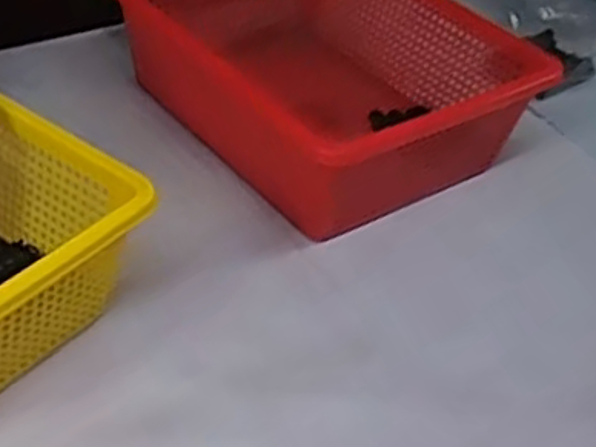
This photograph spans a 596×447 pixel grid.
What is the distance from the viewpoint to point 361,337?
63.0 centimetres

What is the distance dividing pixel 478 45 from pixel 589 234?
7.07 inches

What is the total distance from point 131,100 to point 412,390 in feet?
1.14

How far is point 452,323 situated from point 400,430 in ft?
0.34

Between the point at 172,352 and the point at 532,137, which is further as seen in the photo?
the point at 532,137

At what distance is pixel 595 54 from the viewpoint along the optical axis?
918mm

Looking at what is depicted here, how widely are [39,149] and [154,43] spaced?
17.9cm

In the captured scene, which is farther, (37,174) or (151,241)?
(151,241)

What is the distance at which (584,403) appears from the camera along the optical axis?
601 mm

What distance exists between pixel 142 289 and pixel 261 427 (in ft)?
0.42

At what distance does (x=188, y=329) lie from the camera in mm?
612

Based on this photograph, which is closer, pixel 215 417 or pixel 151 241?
pixel 215 417

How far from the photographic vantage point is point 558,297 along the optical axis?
685 millimetres

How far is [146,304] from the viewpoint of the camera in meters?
0.62

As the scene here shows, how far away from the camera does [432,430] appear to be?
0.57 metres

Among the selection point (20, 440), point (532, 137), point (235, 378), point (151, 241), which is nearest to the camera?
point (20, 440)

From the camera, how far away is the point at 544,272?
699 mm

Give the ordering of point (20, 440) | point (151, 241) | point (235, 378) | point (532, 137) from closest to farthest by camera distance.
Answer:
point (20, 440) < point (235, 378) < point (151, 241) < point (532, 137)

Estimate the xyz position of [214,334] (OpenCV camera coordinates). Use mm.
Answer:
(-54, 70, 617)

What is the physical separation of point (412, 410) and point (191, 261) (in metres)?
0.18

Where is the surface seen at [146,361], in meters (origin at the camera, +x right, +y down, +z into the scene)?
(-0.091, 0.083, 0.581)

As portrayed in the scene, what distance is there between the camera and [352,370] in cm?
61.0

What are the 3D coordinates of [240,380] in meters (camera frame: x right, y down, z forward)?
(-0.035, 0.096, 0.592)
